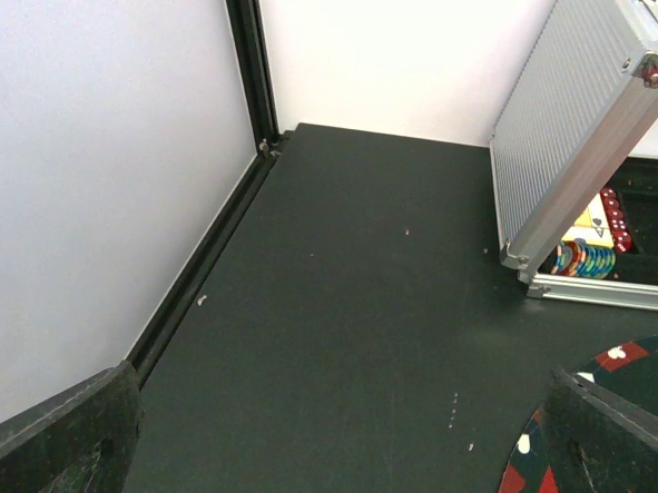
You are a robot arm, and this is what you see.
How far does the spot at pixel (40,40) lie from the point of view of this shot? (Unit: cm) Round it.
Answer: 30 centimetres
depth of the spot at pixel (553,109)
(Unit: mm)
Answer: 354 millimetres
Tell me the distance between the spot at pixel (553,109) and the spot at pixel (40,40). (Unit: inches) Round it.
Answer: 15 inches
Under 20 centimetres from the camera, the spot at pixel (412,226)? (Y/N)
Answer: N
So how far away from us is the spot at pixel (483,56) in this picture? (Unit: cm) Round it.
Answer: 49 centimetres
